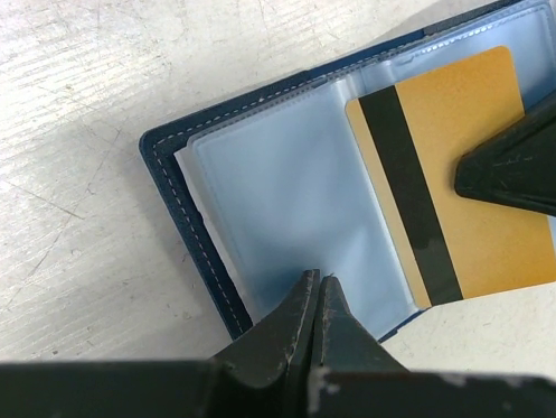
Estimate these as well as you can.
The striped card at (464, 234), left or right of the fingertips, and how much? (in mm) 50mm to the right
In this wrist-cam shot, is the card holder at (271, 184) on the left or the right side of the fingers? Left
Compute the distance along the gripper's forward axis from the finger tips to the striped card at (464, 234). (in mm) 16mm
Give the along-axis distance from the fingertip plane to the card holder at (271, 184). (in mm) 16mm
